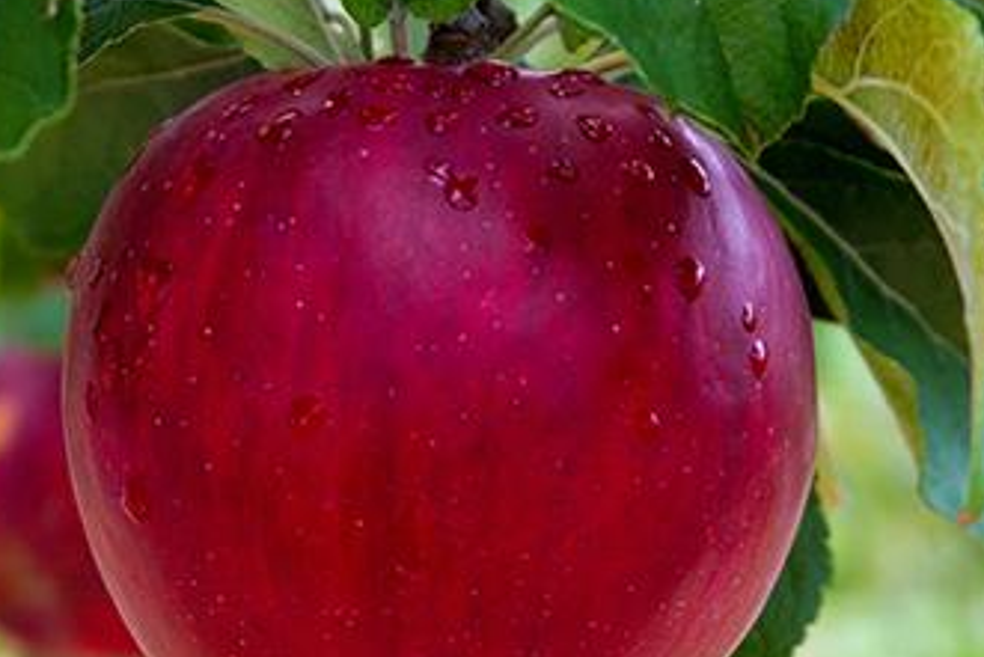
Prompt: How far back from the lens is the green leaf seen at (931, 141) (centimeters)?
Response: approx. 43.5 centimeters

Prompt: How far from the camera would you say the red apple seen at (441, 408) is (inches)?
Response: approx. 17.2 inches

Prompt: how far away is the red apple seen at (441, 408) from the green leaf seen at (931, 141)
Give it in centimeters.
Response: approx. 5.9 centimeters

